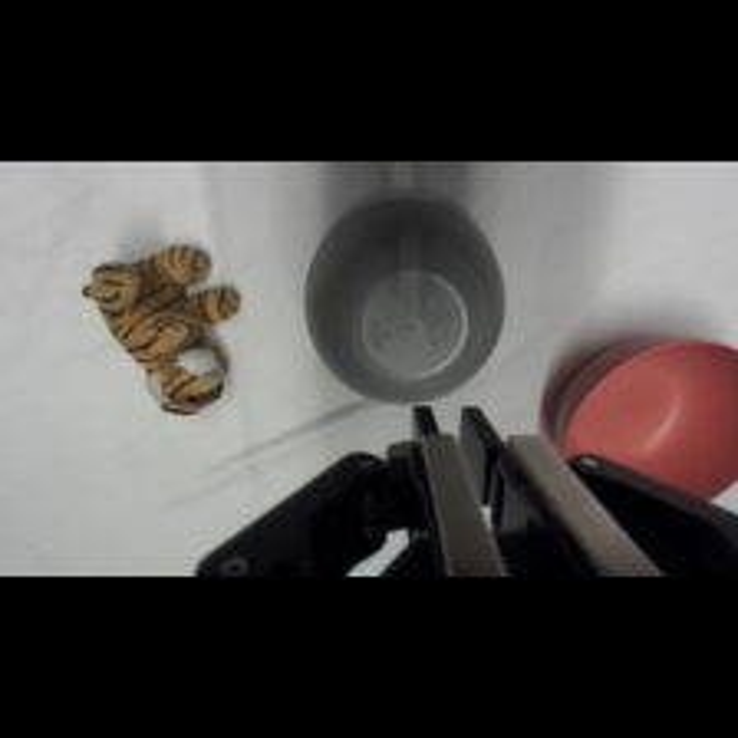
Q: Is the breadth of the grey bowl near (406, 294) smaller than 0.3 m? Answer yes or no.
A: yes
